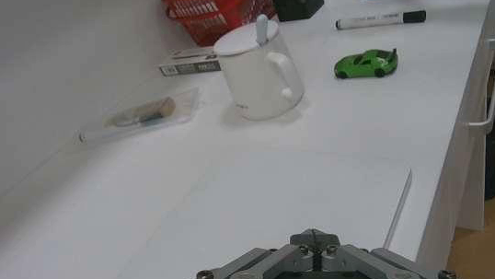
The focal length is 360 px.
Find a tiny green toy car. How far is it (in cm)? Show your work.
Position in the image: (372, 63)
Opposite edges: (335, 65), (396, 62)
Apparent span = √((396 - 335)² + (65 - 62)²) = 61 px
True span ≈ 8.0 cm
Distance = focal length × true span / apparent span = 360 × 8.0 / 61 = 47.2 cm
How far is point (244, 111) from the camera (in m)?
0.455
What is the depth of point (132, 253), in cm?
34.8
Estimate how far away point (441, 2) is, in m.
0.563
